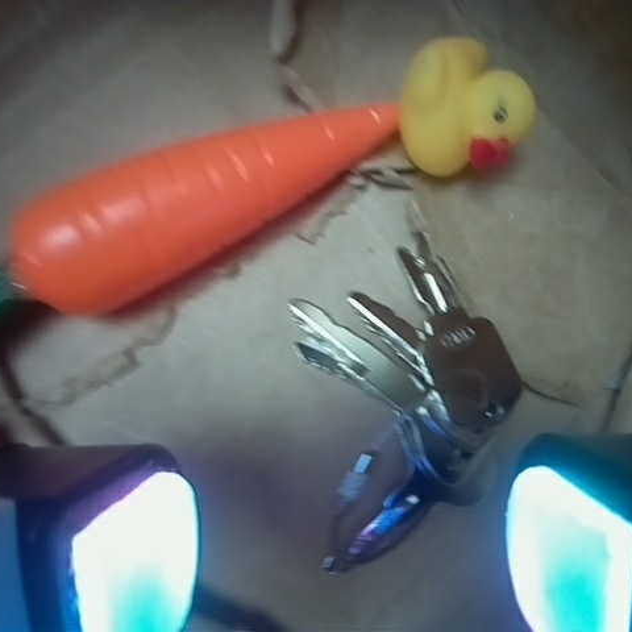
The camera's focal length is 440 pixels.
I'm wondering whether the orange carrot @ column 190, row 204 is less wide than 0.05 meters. yes
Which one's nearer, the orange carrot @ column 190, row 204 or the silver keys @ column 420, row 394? the orange carrot
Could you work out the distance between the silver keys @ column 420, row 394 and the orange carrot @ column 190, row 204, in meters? 0.07 meters
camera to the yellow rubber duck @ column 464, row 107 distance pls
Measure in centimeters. 9 centimeters
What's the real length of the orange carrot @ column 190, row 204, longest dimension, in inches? 4 inches
